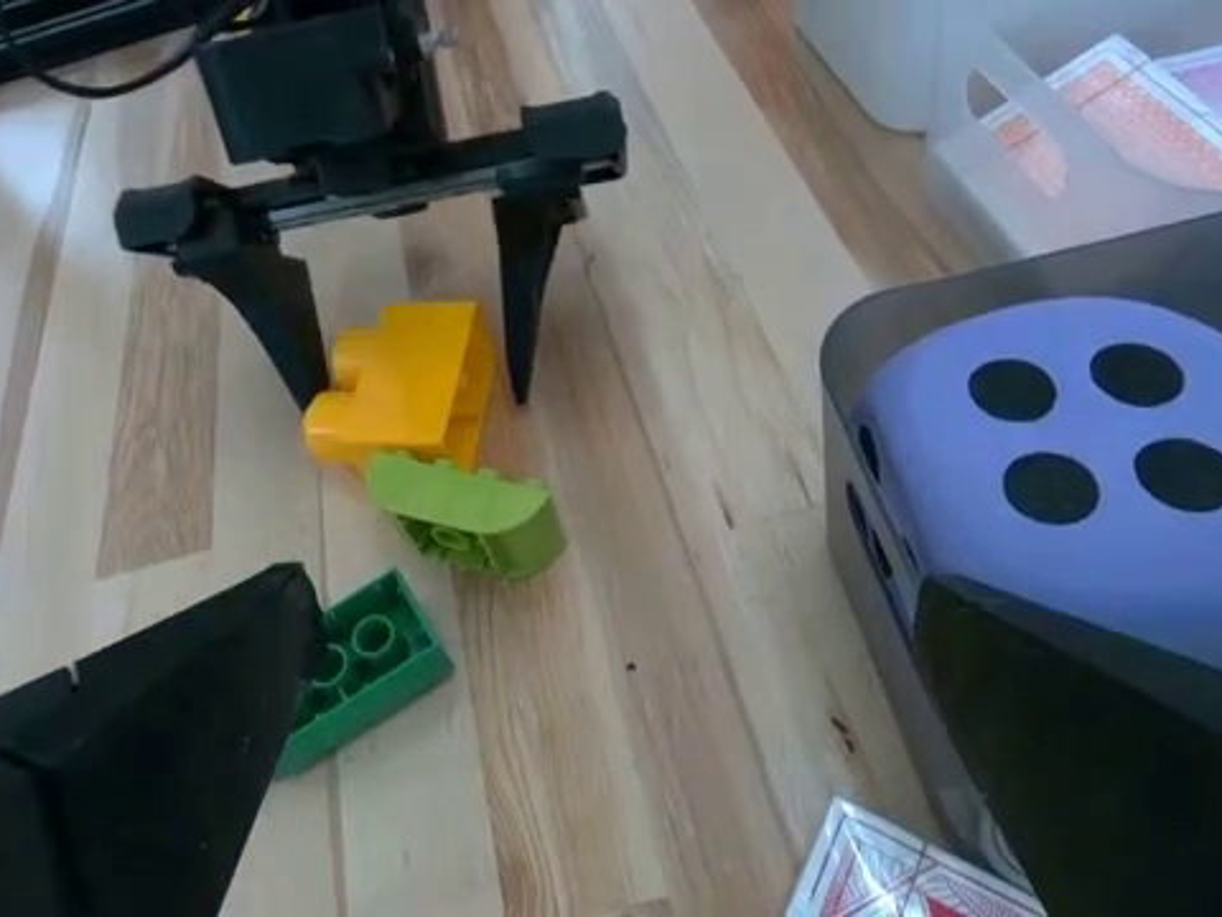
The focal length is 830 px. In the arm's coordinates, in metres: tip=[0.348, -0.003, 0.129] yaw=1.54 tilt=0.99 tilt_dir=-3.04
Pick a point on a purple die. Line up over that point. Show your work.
Purple die: at (1095, 467)
Spot straight below the gripper: (679, 833)
Gap right in the image ≈ 0.094 m
Gap up in the image ≈ 0.050 m
Image right, in the arm's axes = (cos(yaw), sin(yaw)) = (cos(1.54), sin(1.54)) = (0.031, 1.000)
Image up, in the arm's axes = (-sin(yaw), cos(yaw)) = (-1.000, 0.031)
Move = gap right * image right + gap up * image up = 0.094 * (0.031, 1.000) + 0.050 * (-1.000, 0.031) = (-0.047, 0.096) m
New position = tip + move = (0.348, -0.003) + (-0.047, 0.096) = (0.301, 0.093) m
Length of the move = sqrt((-0.047)^2 + 0.096^2) = 0.107 m
Lined up before moving (within 0.02 m)? 0.107 >= 0.02, so no
